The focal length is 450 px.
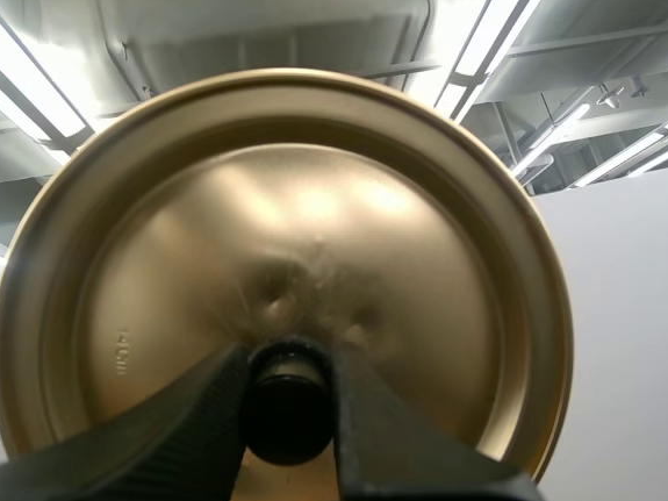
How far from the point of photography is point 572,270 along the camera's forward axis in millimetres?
495

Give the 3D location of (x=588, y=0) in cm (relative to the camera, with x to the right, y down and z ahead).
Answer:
(131.5, -129.4, 228.9)

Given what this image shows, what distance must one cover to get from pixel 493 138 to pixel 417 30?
2.28 metres

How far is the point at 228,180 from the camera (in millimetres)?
148

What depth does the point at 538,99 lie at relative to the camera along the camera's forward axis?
3.90 meters

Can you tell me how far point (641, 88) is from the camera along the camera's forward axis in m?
3.75

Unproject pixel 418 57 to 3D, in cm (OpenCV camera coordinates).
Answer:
(44.2, -100.8, 233.9)

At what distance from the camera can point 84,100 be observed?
2.10 m

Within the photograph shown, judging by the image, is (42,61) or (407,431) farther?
(42,61)

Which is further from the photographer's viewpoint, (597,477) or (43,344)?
(597,477)

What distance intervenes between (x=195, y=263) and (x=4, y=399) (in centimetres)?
7.0

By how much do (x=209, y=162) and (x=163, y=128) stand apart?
0.02 metres

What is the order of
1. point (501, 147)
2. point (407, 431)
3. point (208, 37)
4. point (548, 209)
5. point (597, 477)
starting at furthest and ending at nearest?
point (501, 147), point (208, 37), point (548, 209), point (597, 477), point (407, 431)

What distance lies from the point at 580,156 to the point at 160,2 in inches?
176.88

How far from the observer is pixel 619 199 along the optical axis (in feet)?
1.75

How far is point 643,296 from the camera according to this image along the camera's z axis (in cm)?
48.1

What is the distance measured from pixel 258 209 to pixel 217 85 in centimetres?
4.1

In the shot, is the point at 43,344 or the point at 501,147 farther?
the point at 501,147

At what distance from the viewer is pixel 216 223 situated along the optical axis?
0.15 metres

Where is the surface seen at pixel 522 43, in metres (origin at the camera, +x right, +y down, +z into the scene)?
(1.053, -1.159, 2.491)

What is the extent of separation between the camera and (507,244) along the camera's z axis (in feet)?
0.49

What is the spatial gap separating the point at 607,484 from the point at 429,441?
46.7cm

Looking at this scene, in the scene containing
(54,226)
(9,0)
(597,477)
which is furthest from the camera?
(9,0)
